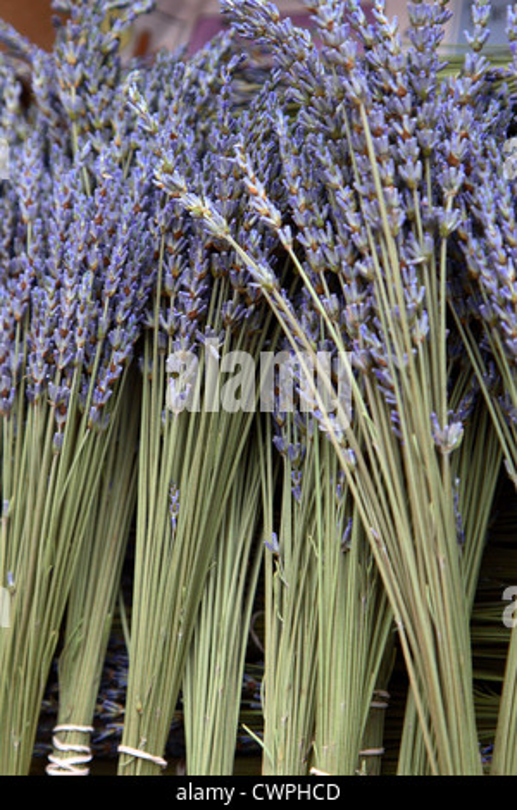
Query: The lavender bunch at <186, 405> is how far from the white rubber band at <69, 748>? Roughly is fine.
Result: 17cm
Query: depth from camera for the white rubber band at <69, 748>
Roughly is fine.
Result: 59cm
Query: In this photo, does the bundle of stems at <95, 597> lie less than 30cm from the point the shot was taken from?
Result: No
